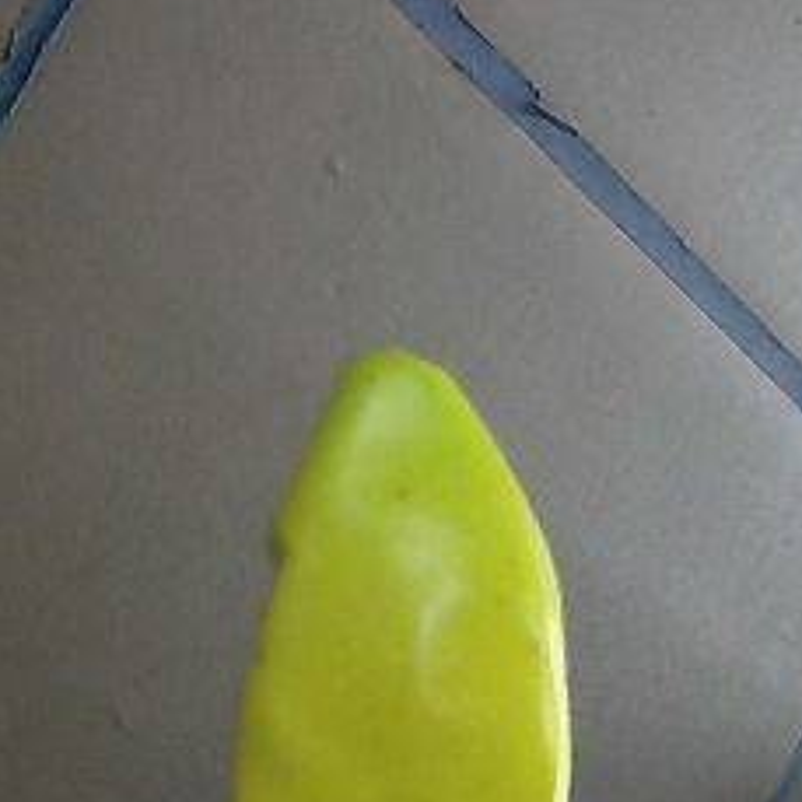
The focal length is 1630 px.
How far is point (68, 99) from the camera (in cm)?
30.2
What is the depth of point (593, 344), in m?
0.419
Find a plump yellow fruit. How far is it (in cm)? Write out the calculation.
Position in the image: (401, 758)
Opposite edges: (250, 677), (562, 677)
Apparent size = 562 - 250 = 312 px
Physical size ≈ 2.8 cm
Depth = focal length · physical size / apparent size = 1630 · 2.8 / 312 = 14.6 cm
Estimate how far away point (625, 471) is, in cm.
44.0
